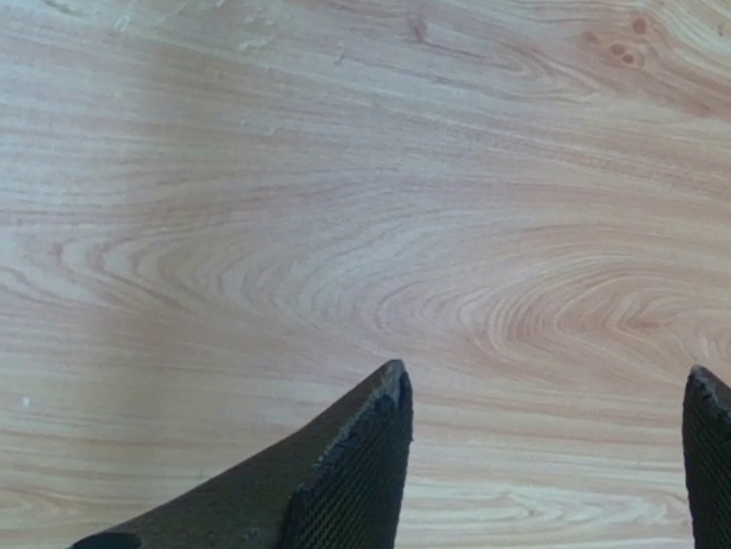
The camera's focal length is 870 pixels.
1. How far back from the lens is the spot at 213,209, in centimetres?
27.6 centimetres
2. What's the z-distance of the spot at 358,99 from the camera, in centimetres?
27.2 centimetres
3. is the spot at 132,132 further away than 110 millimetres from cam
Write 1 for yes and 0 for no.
1
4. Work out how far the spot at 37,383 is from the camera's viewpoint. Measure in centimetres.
28.5 centimetres
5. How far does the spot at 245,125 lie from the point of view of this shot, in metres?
0.268 metres
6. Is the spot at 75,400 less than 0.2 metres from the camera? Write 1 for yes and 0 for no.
0
